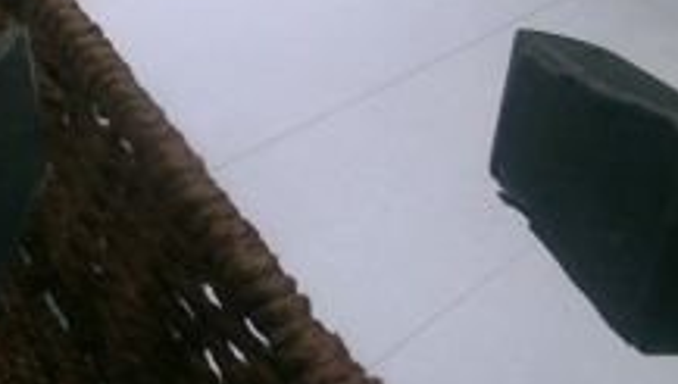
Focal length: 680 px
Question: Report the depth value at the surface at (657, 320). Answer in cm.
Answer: About 9.1 centimeters.

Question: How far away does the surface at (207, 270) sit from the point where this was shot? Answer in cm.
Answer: Depth: 11.5 centimeters.

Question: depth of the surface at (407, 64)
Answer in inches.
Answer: Roughly 12.9 inches from the viewpoint.

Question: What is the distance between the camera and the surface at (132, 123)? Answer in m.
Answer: It's 0.122 meters away.

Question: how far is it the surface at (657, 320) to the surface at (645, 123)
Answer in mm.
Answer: roughly 24 millimeters

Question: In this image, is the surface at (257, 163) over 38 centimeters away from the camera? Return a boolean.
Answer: false

